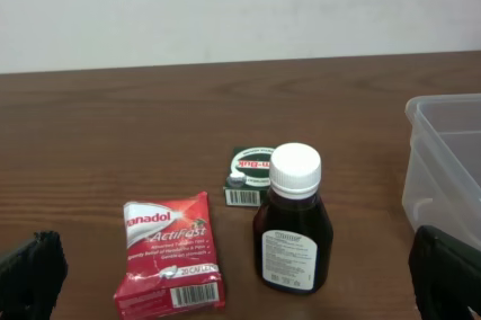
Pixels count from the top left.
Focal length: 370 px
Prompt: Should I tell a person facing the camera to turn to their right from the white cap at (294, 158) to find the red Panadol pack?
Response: yes

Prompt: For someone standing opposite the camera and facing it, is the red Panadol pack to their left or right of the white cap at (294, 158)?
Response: right

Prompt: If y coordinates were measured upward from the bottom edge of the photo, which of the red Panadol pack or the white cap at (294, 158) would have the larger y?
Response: the white cap

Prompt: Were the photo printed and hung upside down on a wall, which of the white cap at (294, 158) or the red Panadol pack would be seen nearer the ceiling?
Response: the red Panadol pack

